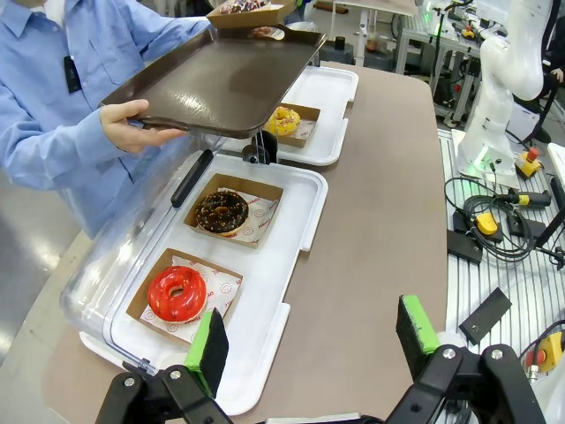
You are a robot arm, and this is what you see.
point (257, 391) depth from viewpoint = 36.8 cm
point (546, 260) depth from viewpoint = 66.4 cm
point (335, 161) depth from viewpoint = 67.2 cm
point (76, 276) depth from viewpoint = 30.9 cm
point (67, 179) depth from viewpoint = 41.4 cm
